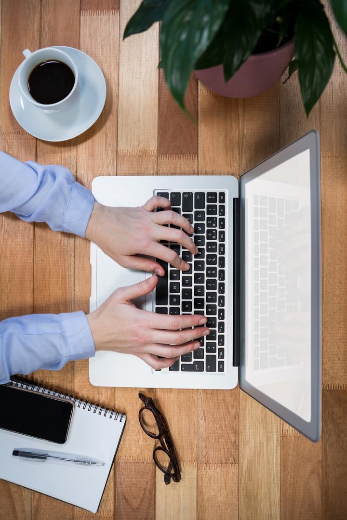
**Question:** Which of the pink plant pot @ x=249, y=73 and the white saucer @ x=71, y=116 is at the greater distance from the camera?
**Answer:** The white saucer.

**Question:** camera to the laptop @ x=235, y=282 distance pls
In millimeters, please.
**Answer:** 756 mm.

**Question:** Report the depth value at the laptop keyboard @ x=198, y=277. In millimeters, please.
**Answer:** 762 mm.

**Question:** what depth is the eyeglasses @ x=163, y=437 at
In millimeters, please.
**Answer:** 790 mm.

**Question:** Let me know the depth of the pen @ x=54, y=457. In millimeters, please.
**Answer:** 788 mm.

**Question:** the camera and the spot at x=60, y=300 more than 440 mm apart?
**Answer:** Yes.

**Question:** From where this photo was taken, how far away is the spot at x=101, y=140? In millimeters, please.
**Answer:** 813 mm.

